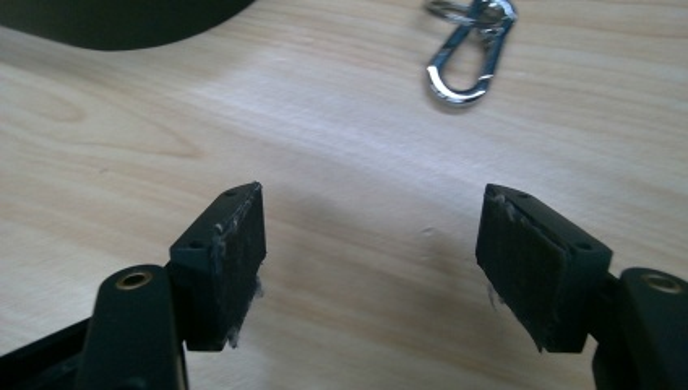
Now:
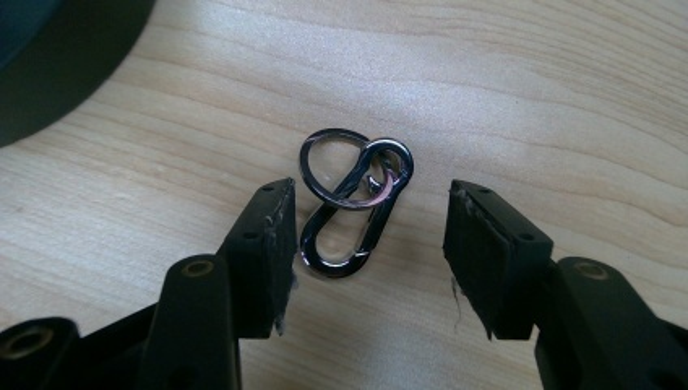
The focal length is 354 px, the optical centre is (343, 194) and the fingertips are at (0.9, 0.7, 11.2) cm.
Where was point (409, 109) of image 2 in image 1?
out of view
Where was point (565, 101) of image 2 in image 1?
out of view
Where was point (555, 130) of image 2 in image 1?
out of view
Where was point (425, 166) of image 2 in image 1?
[530, 16]
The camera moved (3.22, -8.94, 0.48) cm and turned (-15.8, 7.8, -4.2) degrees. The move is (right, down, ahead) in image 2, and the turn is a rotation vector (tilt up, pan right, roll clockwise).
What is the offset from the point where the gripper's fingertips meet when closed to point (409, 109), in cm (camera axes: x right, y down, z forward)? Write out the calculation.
Same point in image 1: out of view, so can't triangulate
Estimated depth ≈ 11.9 cm
Right of the camera = (x - centre x) × depth / focal length = (409 - 343) × 11.9 / 354 = 2.2 cm
Down from the camera = (y - centre y) × depth / focal length = (109 - 194) × 11.9 / 354 = -2.9 cm
Offset = (right, down, depth) - fingertips = (2.2, -2.9, 11.9) - (0.9, 0.7, 11.2) = (1.3, -3.6, 0.7) cm
Between the fingers? no
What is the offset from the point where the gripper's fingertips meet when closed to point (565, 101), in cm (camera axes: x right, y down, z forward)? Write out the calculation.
Same point in image 1: out of view, so can't triangulate
Estimated depth ≈ 12.7 cm
Right of the camera = (x - centre x) × depth / focal length = (565 - 343) × 12.7 / 354 = 8.0 cm
Down from the camera = (y - centre y) × depth / focal length = (101 - 194) × 12.7 / 354 = -3.3 cm
Offset = (right, down, depth) - fingertips = (8.0, -3.3, 12.7) - (0.9, 0.7, 11.2) = (7.1, -4.0, 1.5) cm
Between the fingers? no
